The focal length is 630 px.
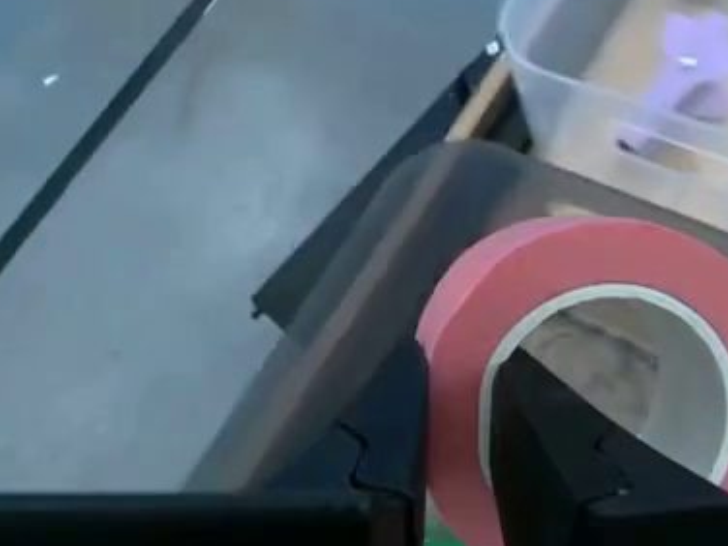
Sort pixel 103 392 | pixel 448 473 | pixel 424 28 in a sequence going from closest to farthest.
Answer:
pixel 448 473, pixel 103 392, pixel 424 28

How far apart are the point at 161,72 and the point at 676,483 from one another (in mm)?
1740

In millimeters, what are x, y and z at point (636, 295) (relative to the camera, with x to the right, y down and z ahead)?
(46, 4, 103)

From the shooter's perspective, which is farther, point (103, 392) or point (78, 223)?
point (78, 223)

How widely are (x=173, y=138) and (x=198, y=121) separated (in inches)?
2.89

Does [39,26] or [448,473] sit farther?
[39,26]

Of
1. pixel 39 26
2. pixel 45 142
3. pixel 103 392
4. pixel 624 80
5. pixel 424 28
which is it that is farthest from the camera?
pixel 39 26

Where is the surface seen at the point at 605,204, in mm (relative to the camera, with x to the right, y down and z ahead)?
(68, -19, 174)

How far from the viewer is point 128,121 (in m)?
1.59

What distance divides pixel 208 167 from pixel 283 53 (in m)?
0.34

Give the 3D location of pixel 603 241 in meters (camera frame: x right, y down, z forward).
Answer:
(0.040, -0.005, 0.102)

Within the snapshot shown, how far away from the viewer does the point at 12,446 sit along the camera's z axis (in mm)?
1317

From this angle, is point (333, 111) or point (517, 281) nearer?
point (517, 281)

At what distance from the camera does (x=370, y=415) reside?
77 millimetres

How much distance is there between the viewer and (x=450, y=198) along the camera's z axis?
0.610 feet

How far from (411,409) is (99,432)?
134.1cm

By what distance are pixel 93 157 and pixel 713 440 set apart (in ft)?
5.46

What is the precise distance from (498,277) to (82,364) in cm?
140.0

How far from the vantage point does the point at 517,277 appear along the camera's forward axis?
0.10 meters

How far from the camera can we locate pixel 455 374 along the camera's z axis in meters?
0.10

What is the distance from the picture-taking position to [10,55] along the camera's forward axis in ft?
5.97

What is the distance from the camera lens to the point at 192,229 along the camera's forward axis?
1401 millimetres

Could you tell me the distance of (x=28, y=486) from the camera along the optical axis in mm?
1272
